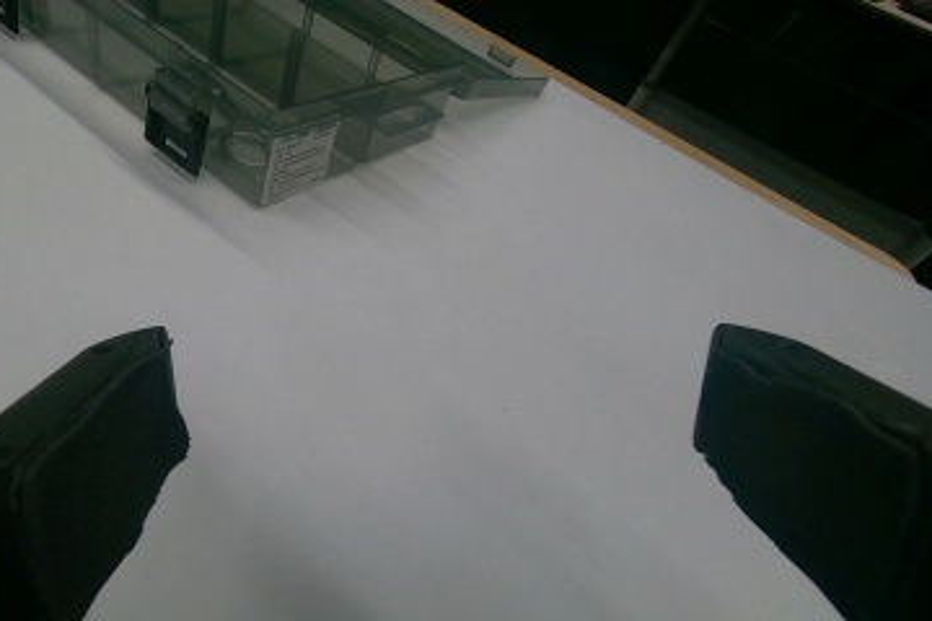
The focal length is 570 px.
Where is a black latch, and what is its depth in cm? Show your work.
Pixel: (177, 120)
Edges: (177, 71), (177, 161)
Size in pixels = 161 - 71 = 90 px
Real size ≈ 3.2 cm
Depth = focal length * real size / size in pixels = 570 * 3.2 / 90 = 20.3 cm
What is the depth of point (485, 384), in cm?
19.0
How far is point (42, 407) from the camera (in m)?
0.067
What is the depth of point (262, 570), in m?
0.129
